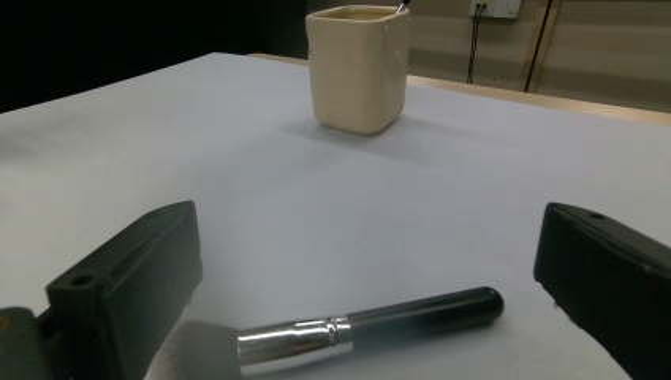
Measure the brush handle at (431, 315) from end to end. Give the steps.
Actual span ≈ 7.6 cm
Edges: (352, 332), (502, 301)
Apparent span = √((502 - 352)² + (332 - 301)²) = 153 px
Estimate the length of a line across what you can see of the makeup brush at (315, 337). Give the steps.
Actual span ≈ 16.3 cm
Edges: (167, 355), (496, 317)
Apparent span = √((496 - 167)² + (355 - 317)²) = 331 px
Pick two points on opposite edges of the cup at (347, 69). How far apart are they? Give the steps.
Actual span ≈ 9.4 cm
Edges: (310, 69), (405, 69)
Apparent span = 405 - 310 = 95 px
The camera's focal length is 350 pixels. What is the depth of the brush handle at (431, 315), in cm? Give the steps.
Depth = focal length · actual span / apparent span = 350 · 7.6 / 153 = 17.4 cm
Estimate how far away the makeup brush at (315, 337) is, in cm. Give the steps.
Depth = focal length · actual span / apparent span = 350 · 16.3 / 331 = 17.2 cm
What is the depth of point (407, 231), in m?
0.23
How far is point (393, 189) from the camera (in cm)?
27.5
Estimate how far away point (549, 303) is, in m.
0.18
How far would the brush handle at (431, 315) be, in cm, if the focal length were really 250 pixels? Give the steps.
Depth = focal length · actual span / apparent span = 250 · 7.6 / 153 = 12.4 cm
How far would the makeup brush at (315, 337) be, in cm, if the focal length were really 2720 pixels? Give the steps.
Depth = focal length · actual span / apparent span = 2720 · 16.3 / 331 = 133.9 cm
